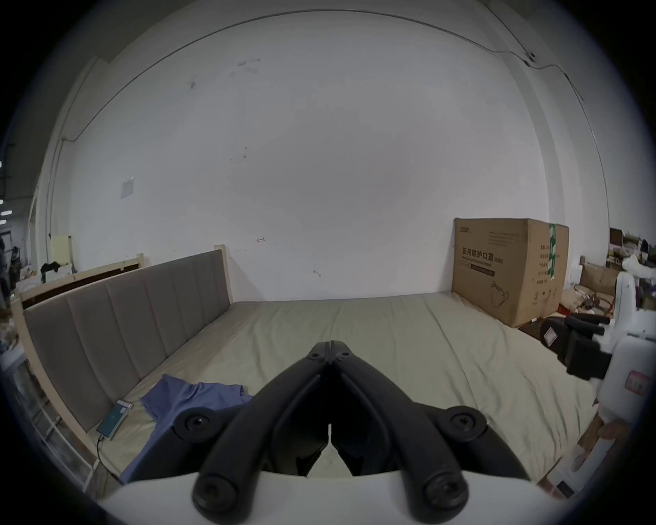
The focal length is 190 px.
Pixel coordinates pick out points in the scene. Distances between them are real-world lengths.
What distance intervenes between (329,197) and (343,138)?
0.39 metres

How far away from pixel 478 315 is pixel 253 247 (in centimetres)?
132.5

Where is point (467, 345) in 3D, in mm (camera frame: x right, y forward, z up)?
(524, 569, -310)

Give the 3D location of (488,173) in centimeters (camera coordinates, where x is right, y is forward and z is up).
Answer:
(117.4, 100.8, 66.3)

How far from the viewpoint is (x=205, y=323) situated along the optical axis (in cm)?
83.8

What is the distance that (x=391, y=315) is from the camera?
0.90m

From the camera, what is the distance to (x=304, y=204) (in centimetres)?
109.8

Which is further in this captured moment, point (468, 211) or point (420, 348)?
point (468, 211)

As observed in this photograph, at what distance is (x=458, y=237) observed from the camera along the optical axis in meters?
1.09

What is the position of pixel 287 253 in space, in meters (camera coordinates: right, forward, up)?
(-0.247, 1.151, 0.058)

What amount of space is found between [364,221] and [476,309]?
2.682ft

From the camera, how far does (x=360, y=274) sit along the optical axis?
3.846ft

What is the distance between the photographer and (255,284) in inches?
46.59

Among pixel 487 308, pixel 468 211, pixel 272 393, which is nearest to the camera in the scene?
pixel 272 393

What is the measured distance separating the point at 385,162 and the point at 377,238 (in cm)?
47.6

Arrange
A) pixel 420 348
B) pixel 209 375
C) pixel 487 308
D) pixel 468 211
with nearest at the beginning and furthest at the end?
pixel 209 375 < pixel 420 348 < pixel 487 308 < pixel 468 211

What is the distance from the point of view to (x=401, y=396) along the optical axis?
0.06 m

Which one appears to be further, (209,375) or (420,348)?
(420,348)

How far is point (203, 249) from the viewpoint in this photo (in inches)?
45.03

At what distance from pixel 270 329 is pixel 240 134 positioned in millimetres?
1199

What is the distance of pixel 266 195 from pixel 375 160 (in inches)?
27.00

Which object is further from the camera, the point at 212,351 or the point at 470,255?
the point at 470,255

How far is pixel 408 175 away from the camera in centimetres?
105.8
